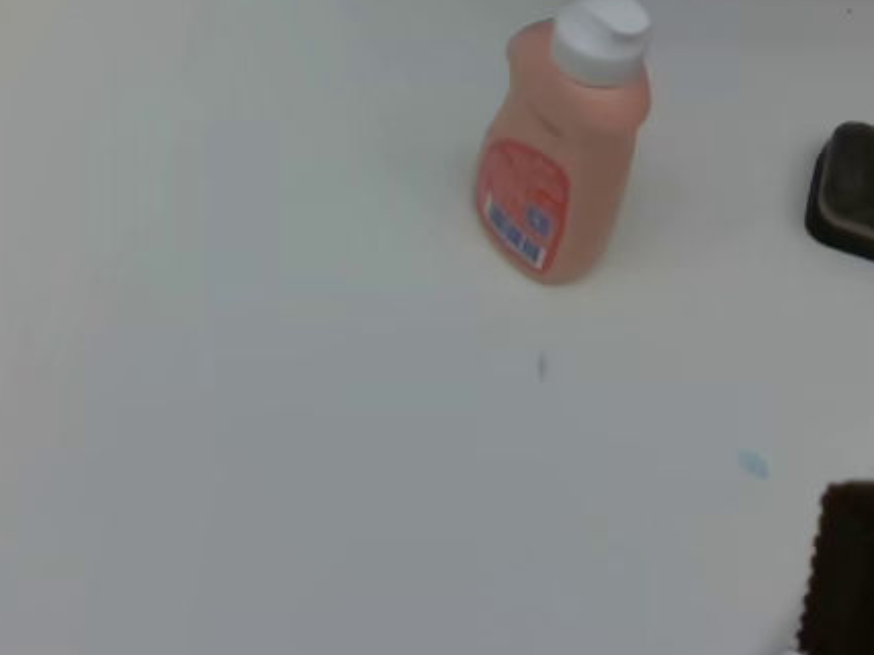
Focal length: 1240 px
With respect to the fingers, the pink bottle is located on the right.
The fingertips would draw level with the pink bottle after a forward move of 24.2 centimetres.
